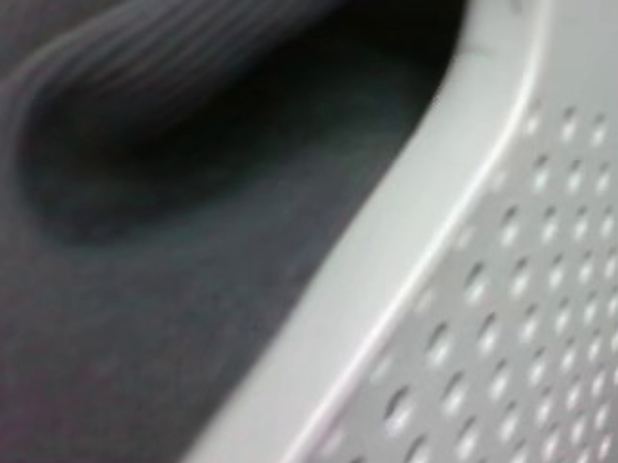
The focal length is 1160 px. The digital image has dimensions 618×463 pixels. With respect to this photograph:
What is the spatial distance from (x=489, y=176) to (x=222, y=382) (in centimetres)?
3.7

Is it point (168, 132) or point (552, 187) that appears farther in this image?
point (552, 187)

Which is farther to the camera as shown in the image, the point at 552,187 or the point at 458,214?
the point at 552,187

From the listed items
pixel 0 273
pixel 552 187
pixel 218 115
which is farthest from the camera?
pixel 552 187

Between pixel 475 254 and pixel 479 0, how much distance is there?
0.032 metres

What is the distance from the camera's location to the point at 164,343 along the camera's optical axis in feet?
0.305

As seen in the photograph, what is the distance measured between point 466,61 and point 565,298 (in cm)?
6.2

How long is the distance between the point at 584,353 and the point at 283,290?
0.096 m

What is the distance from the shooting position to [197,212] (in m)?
0.103

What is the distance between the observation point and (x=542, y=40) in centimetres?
11.9

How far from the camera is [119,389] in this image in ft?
0.293

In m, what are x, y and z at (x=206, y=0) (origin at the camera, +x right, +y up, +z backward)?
(-0.009, 0.021, -0.105)

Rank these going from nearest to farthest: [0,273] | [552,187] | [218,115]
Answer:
[0,273] < [218,115] < [552,187]

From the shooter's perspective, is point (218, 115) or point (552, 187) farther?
point (552, 187)

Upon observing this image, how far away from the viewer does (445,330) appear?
5.42 inches

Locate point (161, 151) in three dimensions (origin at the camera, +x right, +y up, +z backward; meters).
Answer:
(-0.013, 0.007, -0.106)

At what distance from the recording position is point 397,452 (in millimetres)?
135

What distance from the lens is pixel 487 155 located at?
116 mm

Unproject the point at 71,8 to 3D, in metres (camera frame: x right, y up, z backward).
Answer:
(-0.023, 0.021, -0.113)

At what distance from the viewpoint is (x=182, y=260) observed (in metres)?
0.098

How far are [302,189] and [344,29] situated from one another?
0.026m

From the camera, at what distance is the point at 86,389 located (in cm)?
8.8
